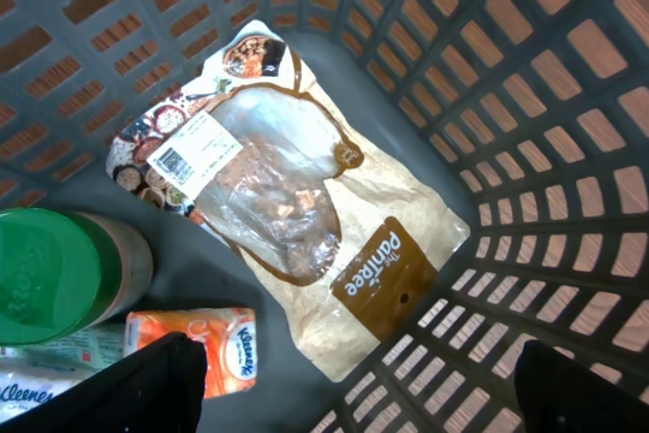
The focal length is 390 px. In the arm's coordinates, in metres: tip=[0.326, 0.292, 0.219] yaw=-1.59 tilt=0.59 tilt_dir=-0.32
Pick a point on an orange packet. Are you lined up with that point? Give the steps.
Orange packet: pixel (222, 328)
Spot straight below the gripper: (303, 292)
Error right in the image: about -0.051 m
Error up in the image: about -0.021 m
Image right, in the arm's axes = (cos(yaw), sin(yaw)) = (cos(-1.59), sin(-1.59)) = (-0.019, -1.000)
Image up, in the arm's axes = (-sin(yaw), cos(yaw)) = (1.000, -0.019)
Move = error right * image right + error up * image up = -0.051 * (-0.019, -1.000) + (-0.021) * (1.000, -0.019) = (-0.020, 0.051) m
Target = tip + move = (0.326, 0.292) + (-0.020, 0.051) = (0.306, 0.343) m
Distance to move = sqrt((-0.020)^2 + 0.051^2) = 0.055 m
Lined up (within 0.02 m)? 0.055 >= 0.02, so no
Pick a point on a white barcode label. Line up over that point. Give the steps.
White barcode label: pixel (201, 148)
Spot straight below the gripper: (303, 292)
Error right in the image: about -0.068 m
Error up in the image: about 0.094 m
Image right, in the arm's axes = (cos(yaw), sin(yaw)) = (cos(-1.59), sin(-1.59)) = (-0.019, -1.000)
Image up, in the arm's axes = (-sin(yaw), cos(yaw)) = (1.000, -0.019)
Move = error right * image right + error up * image up = -0.068 * (-0.019, -1.000) + 0.094 * (1.000, -0.019) = (0.095, 0.066) m
Target = tip + move = (0.326, 0.292) + (0.095, 0.066) = (0.421, 0.358) m
Distance to move = sqrt(0.095^2 + 0.066^2) = 0.116 m
Lined up to begin with (within 0.02 m)? 0.116 >= 0.02, so no
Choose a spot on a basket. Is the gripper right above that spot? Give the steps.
Basket: pixel (566, 98)
Spot straight below the gripper: (303, 292)
Error right in the image: about 0.115 m
Error up in the image: about 0.100 m
Image right, in the arm's axes = (cos(yaw), sin(yaw)) = (cos(-1.59), sin(-1.59)) = (-0.019, -1.000)
Image up, in the arm's axes = (-sin(yaw), cos(yaw)) = (1.000, -0.019)
Move = error right * image right + error up * image up = 0.115 * (-0.019, -1.000) + 0.100 * (1.000, -0.019) = (0.098, -0.117) m
Target = tip + move = (0.326, 0.292) + (0.098, -0.117) = (0.424, 0.175) m
Distance to move = sqrt(0.098^2 + (-0.117)^2) = 0.153 m
Lined up (within 0.02 m)? 0.153 >= 0.02, so no
